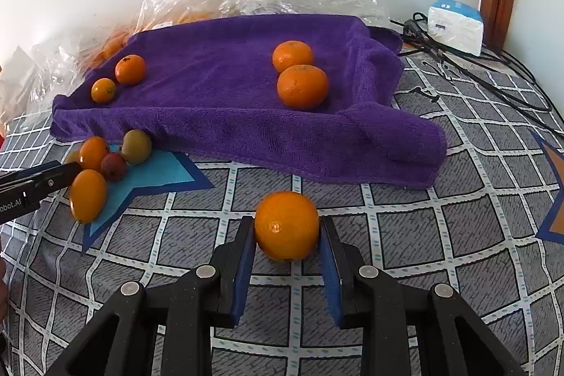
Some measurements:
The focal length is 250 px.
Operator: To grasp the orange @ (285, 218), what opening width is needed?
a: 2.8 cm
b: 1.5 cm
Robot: a
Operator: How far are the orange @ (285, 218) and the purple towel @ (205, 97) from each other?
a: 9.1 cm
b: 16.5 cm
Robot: b
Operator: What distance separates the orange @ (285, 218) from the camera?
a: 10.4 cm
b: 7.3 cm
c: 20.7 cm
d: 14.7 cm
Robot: a
